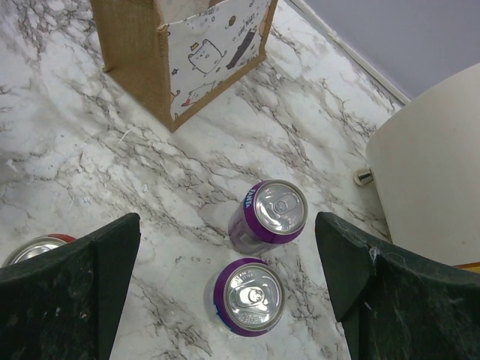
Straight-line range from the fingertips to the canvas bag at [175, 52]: 22.0 cm.
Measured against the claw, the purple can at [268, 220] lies right.
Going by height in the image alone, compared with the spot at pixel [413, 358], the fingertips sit higher.
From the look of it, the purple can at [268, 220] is 27.2 cm from the camera.
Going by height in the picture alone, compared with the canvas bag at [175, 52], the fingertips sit lower.
